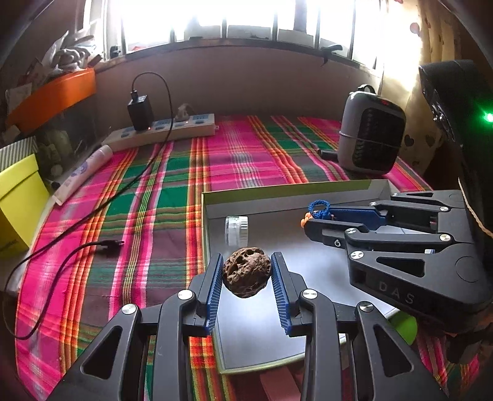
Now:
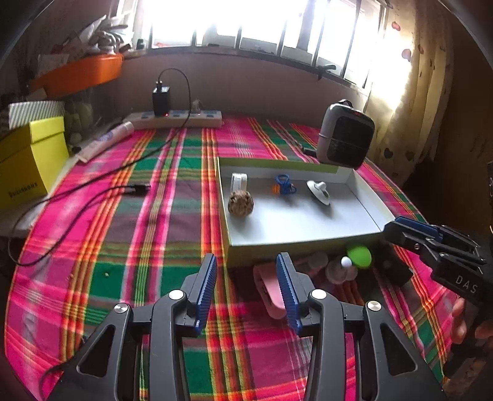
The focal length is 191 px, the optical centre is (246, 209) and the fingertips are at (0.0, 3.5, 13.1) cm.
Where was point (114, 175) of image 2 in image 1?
[86, 225]
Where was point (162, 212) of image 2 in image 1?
[137, 285]
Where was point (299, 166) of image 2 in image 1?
[323, 189]
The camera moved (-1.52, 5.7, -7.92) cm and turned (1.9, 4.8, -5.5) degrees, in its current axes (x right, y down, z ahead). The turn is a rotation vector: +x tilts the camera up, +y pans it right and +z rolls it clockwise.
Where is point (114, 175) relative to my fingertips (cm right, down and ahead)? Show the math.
Match in image 1: (86, 225)
Lens distortion: too large to triangulate
Depth ≈ 23.9 cm
Right of the camera ≈ -20.4 cm
Down from the camera ≈ -5.2 cm
From the fingertips = (right, down, depth) - fingertips = (-20.4, -5.2, 23.9) - (0.0, 3.5, 13.1) = (-20.4, -8.7, 10.8) cm
Between the fingers? no
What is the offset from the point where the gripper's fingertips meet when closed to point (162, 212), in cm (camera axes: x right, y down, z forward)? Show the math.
Match in image 1: (137, 285)
Lens distortion: too large to triangulate
Depth ≈ 20.5 cm
Right of the camera ≈ -9.7 cm
Down from the camera ≈ 0.4 cm
From the fingertips = (right, down, depth) - fingertips = (-9.7, 0.4, 20.5) - (0.0, 3.5, 13.1) = (-9.7, -3.1, 7.4) cm
Between the fingers? no
